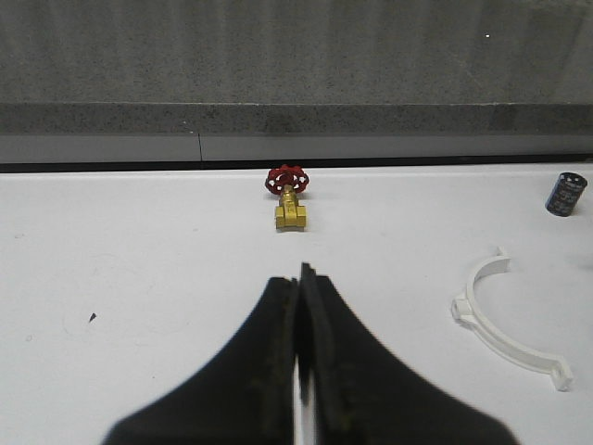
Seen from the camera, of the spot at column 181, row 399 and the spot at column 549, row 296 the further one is the spot at column 549, row 296.
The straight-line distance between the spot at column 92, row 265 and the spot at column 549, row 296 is 0.454 meters.
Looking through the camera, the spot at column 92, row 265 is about 0.458 meters away.
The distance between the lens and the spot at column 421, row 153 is 0.619 meters.
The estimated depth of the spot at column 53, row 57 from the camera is 0.612 meters.
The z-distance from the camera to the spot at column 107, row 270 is 0.454 meters.
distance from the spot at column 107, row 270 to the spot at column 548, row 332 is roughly 0.422 meters
